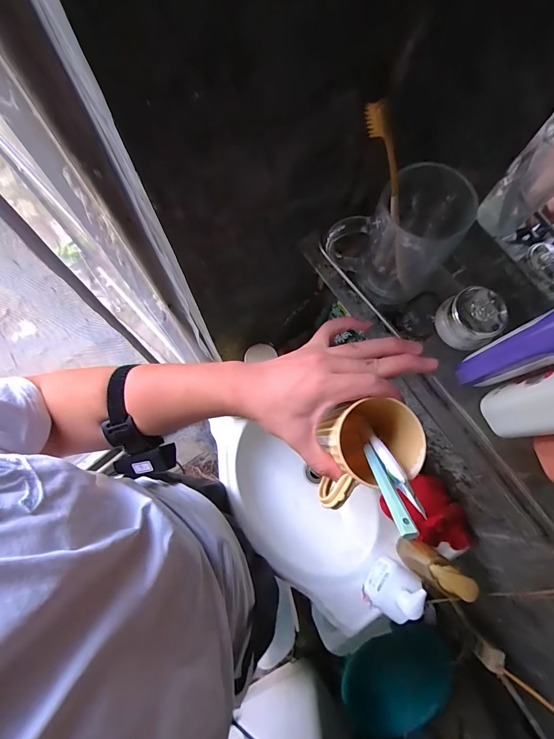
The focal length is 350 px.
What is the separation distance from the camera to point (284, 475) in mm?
906

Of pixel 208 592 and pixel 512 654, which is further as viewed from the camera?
pixel 512 654

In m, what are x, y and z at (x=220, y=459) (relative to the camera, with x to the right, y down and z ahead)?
(-0.129, 0.208, 0.794)

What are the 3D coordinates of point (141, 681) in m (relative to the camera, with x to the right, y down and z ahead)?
(-0.094, 0.217, 0.240)

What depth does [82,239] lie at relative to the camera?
522 millimetres

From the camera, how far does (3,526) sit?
232mm

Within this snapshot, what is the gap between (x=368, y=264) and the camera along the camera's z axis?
1.189 ft

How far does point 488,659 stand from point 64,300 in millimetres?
2248

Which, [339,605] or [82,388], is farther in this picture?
[339,605]

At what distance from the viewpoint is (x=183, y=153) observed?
0.827 feet

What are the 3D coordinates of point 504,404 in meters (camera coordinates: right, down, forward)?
(0.208, 0.032, 0.315)

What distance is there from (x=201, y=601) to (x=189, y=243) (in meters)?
0.381

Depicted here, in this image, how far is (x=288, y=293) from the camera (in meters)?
0.555

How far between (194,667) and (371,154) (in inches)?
21.87

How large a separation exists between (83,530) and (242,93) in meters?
0.382

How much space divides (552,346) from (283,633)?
1.202 metres

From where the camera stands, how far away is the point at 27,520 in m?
0.246

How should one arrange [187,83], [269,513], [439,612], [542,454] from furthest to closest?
[439,612]
[269,513]
[542,454]
[187,83]

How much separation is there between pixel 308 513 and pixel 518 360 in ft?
2.208

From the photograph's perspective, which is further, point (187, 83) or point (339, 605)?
point (339, 605)

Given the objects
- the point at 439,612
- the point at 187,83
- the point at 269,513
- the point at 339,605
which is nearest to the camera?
the point at 187,83

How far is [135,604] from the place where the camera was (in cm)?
27.3

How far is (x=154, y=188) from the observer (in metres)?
0.286
